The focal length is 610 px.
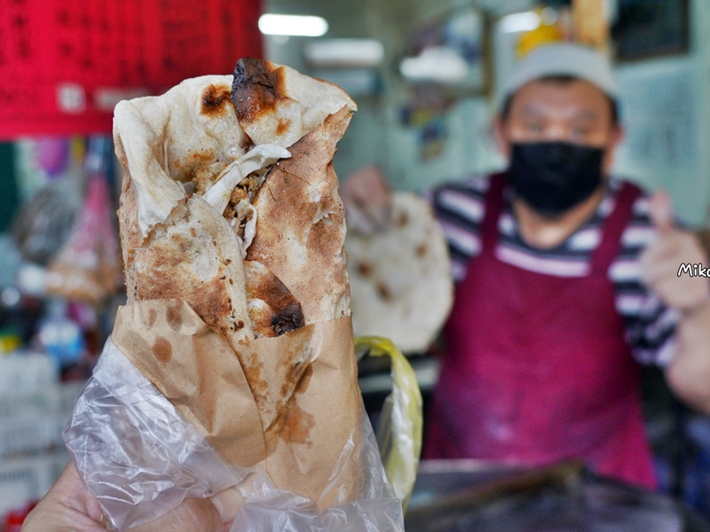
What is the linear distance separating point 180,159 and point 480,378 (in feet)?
7.64

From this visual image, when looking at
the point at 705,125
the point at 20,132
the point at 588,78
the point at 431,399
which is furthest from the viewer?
the point at 431,399

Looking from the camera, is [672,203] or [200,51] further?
[672,203]

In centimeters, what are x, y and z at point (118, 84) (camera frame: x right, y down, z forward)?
(-89, -68, 229)

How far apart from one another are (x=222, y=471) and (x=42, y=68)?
6.21 ft

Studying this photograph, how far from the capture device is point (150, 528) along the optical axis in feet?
2.63

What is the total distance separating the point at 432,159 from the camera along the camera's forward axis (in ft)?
17.5

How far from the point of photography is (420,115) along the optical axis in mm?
5350

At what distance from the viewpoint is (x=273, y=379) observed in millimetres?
818

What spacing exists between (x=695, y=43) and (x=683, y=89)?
24 centimetres

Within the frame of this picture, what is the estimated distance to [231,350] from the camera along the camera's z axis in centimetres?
80

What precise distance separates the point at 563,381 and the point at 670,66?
75.1 inches

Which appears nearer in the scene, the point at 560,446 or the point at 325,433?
the point at 325,433

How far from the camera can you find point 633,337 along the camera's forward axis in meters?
2.74

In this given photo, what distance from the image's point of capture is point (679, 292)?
2362mm

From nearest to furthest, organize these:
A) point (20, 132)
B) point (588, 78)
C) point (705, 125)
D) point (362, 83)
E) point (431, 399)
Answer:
point (20, 132) < point (588, 78) < point (705, 125) < point (431, 399) < point (362, 83)

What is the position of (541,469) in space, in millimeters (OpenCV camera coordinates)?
(584, 639, 1897)

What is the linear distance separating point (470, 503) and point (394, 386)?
864 millimetres

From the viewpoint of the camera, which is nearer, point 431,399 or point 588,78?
point 588,78

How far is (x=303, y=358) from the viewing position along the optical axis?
0.82m

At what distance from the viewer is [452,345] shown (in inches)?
120

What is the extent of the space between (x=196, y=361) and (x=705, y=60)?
3414 mm

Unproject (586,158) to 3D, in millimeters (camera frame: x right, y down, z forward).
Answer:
(966, -448, 2520)
